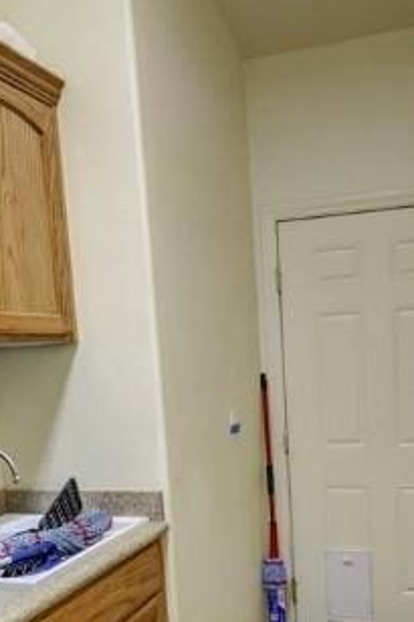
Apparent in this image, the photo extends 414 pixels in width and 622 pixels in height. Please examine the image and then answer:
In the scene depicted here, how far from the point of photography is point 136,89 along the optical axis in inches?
86.7

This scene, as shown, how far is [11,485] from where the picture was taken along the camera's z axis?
7.47 feet

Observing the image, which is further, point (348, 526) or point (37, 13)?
point (348, 526)

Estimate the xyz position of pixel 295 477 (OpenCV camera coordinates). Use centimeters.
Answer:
(43, 82, 309)

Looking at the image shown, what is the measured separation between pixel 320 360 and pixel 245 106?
1225mm

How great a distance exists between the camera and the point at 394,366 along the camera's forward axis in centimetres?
295

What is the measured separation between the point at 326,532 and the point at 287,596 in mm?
370

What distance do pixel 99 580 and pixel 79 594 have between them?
0.10 meters

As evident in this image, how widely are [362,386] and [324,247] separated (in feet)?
2.15

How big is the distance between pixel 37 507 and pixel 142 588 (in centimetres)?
51

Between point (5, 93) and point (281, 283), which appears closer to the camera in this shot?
point (5, 93)

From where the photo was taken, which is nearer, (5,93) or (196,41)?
(5,93)

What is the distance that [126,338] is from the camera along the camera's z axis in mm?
2146

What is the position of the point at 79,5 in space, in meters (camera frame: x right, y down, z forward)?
(-0.37, -0.88, 2.27)

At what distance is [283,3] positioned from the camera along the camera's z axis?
295 cm

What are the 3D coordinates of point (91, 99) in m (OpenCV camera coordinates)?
(-0.35, -0.61, 2.25)

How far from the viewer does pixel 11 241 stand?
199 cm

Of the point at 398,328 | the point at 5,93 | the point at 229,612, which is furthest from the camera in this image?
the point at 398,328

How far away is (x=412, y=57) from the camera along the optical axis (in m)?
3.09

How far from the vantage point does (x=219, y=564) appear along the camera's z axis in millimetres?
2440

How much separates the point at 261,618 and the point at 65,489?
143 cm

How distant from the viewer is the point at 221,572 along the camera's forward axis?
2.45 meters

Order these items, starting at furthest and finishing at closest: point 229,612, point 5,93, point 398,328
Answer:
point 398,328 > point 229,612 > point 5,93
